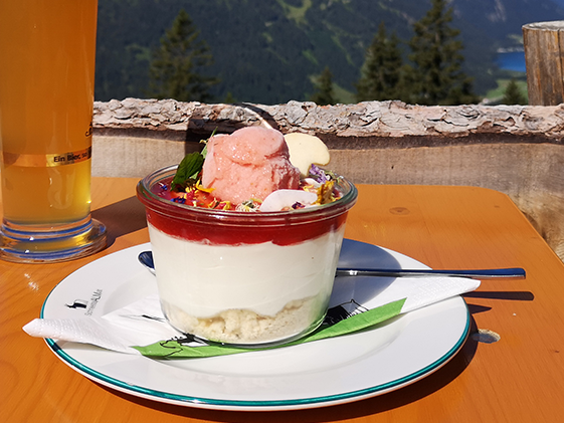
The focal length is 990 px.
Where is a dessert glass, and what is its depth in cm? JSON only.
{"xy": [243, 265], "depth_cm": 44.7}
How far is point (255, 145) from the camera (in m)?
0.486
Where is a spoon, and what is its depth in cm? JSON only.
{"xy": [399, 271], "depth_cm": 51.5}
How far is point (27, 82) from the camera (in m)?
0.584
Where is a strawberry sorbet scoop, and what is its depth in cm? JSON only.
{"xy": [248, 165], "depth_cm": 48.4}
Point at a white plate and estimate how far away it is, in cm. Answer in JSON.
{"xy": [264, 369], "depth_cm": 42.9}
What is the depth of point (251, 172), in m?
0.484
